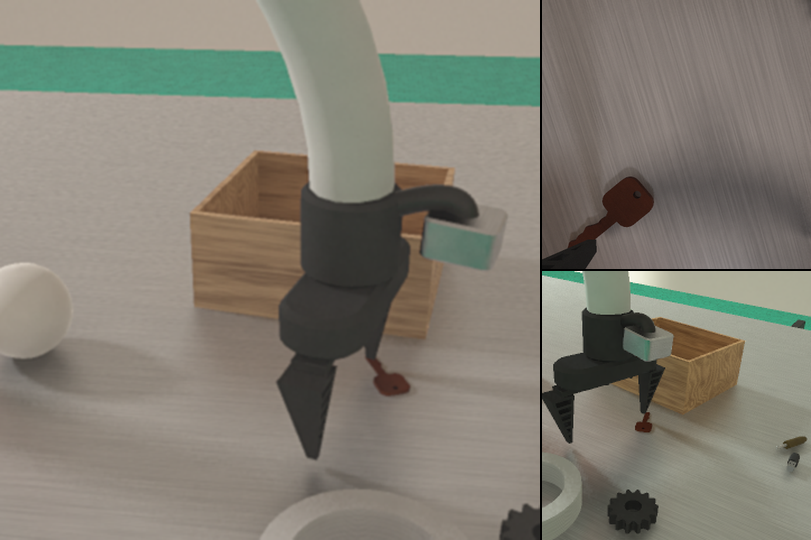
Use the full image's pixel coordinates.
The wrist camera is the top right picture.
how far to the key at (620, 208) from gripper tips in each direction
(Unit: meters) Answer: Left by 0.045 meters, up by 0.016 meters, forward by 0.006 meters
